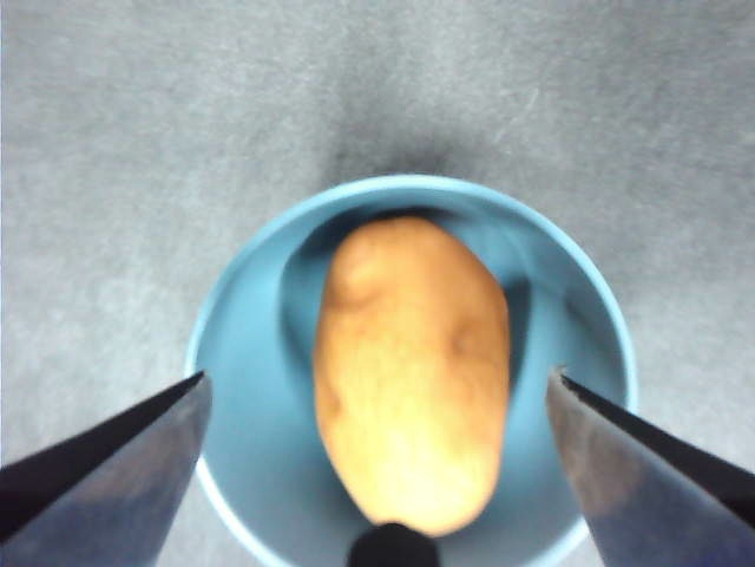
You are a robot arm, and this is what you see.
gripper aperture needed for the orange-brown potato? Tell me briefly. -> 5.4 centimetres wide.
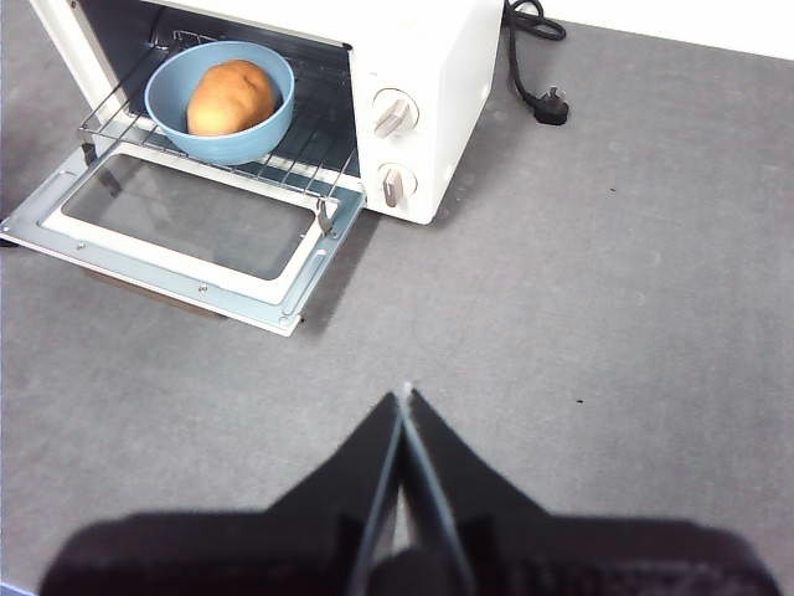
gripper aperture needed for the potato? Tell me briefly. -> 6.8 centimetres wide.
